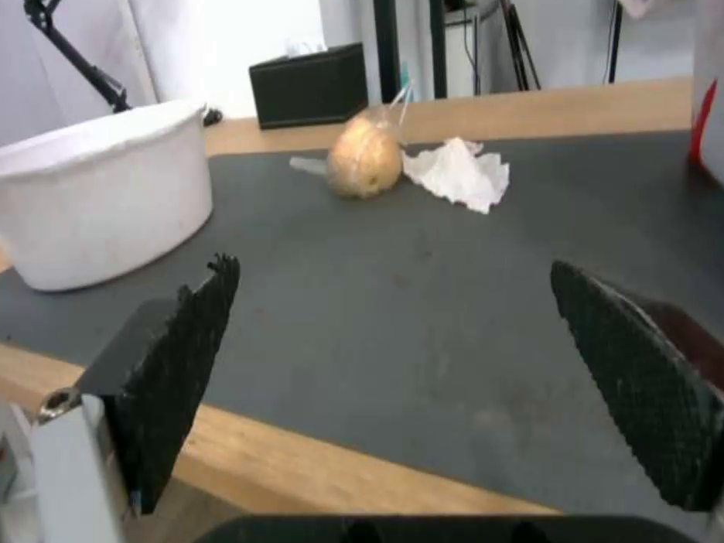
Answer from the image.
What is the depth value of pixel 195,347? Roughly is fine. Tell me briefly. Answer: Approximately 10 cm.
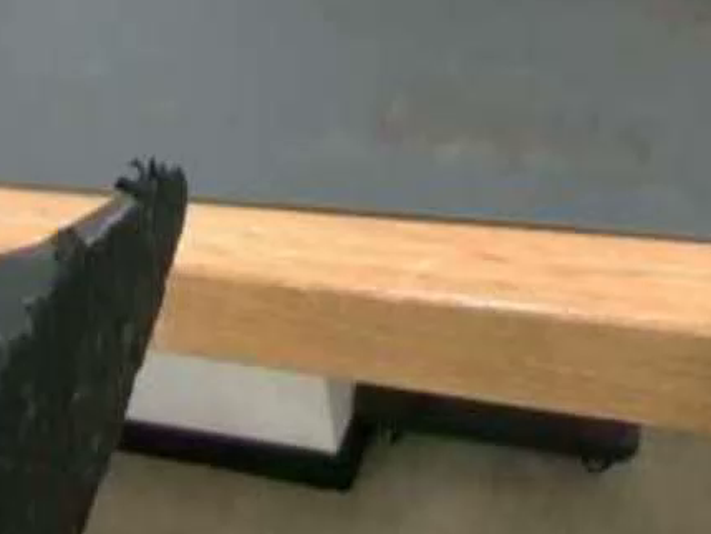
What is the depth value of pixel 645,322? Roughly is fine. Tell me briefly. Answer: Approximately 19 cm.
